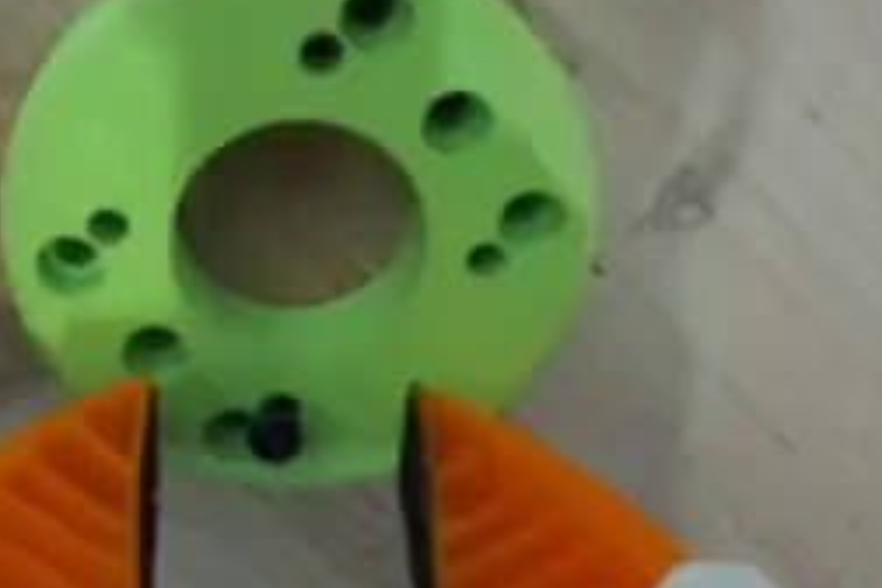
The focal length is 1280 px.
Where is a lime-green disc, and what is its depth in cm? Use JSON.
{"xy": [295, 15], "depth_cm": 17.3}
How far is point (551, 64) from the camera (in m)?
0.178
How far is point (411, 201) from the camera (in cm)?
20.3
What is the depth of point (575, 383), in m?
0.223
